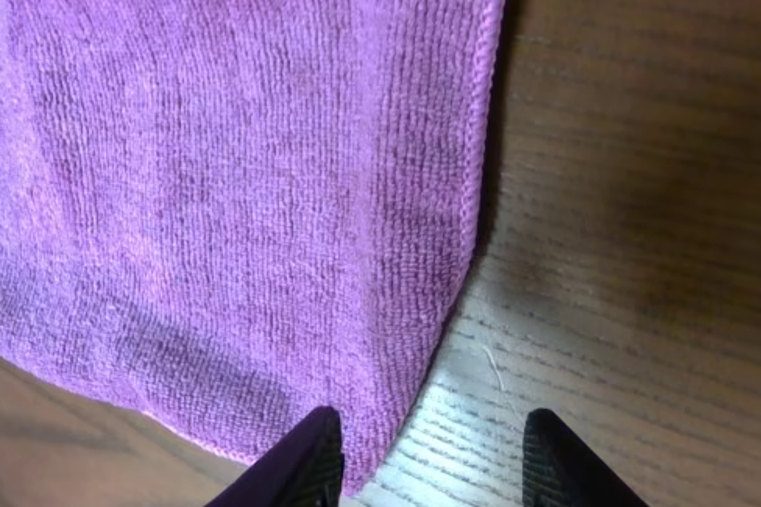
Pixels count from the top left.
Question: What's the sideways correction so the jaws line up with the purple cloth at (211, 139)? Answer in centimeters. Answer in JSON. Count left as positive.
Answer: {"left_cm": 6.0}

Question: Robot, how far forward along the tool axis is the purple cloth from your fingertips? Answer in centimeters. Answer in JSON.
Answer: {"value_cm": 6.6}

